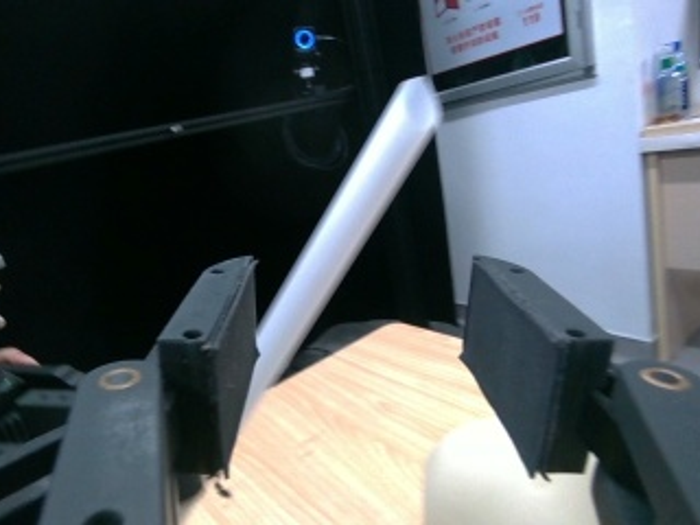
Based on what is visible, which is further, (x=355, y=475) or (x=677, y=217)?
(x=677, y=217)

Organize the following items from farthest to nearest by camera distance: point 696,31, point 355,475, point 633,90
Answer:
point 696,31
point 633,90
point 355,475

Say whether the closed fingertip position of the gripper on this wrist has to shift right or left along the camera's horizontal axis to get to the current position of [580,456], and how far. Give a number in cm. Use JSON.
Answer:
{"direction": "right", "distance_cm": 3.5}

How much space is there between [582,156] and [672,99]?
257 mm

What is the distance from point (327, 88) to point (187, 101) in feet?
1.763

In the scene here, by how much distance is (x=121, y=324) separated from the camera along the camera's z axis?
1.345 meters

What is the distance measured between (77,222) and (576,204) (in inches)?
58.66

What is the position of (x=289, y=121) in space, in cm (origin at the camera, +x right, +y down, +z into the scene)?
(-21.0, -48.7, 163.2)

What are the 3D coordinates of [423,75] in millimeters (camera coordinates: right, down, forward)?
(257, -662, 1695)

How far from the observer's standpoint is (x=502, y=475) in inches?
8.51

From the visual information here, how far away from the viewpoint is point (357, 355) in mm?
729

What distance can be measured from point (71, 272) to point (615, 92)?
1.584m

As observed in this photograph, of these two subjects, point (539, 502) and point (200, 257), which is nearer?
point (539, 502)

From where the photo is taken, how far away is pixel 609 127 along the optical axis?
1407 millimetres

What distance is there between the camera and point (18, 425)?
185 millimetres

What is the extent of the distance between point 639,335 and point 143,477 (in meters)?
1.769

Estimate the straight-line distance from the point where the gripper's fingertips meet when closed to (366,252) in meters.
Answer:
1.795

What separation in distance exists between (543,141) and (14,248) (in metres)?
1.566

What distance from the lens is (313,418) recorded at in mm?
590

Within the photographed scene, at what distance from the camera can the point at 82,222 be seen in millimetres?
1241

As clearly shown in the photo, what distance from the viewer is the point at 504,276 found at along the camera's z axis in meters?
0.093

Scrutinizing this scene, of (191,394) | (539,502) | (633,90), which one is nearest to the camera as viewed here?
(191,394)

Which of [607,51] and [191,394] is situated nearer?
[191,394]

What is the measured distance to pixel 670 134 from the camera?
1.304m

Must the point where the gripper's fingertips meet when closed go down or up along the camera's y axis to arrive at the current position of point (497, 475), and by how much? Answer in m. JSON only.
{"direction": "down", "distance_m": 0.090}

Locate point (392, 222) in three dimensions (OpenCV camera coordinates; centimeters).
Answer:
(16.0, -15.5, 184.1)

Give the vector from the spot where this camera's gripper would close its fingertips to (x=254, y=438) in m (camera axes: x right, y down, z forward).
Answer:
(-0.119, 0.209, 0.463)
